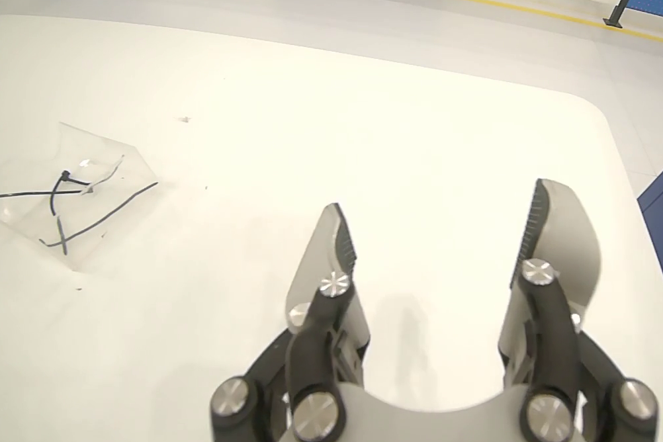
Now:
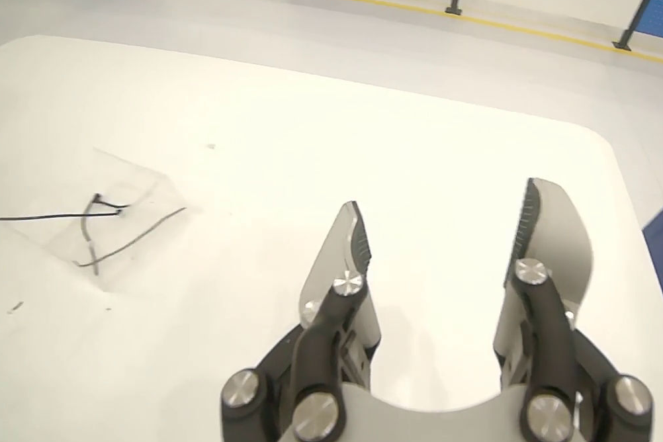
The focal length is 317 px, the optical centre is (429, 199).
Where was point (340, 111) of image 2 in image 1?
[322, 81]
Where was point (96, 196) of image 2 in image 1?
[65, 174]
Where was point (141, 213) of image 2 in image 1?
[112, 189]
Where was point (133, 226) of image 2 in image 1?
[103, 203]
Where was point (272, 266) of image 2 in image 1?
[251, 240]
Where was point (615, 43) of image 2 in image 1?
[606, 20]
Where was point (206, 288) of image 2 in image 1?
[181, 265]
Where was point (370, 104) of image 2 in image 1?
[353, 73]
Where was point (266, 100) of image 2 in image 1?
[244, 71]
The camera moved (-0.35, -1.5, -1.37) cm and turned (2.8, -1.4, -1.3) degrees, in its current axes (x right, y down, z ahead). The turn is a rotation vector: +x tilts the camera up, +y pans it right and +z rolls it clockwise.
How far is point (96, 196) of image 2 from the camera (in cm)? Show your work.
Same point in image 1: (65, 174)
Lens distortion: too large to triangulate
Estimated depth ≈ 27.0 cm
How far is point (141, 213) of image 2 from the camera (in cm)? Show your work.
Same point in image 1: (112, 189)
Lens distortion: too large to triangulate
Estimated depth ≈ 26.9 cm
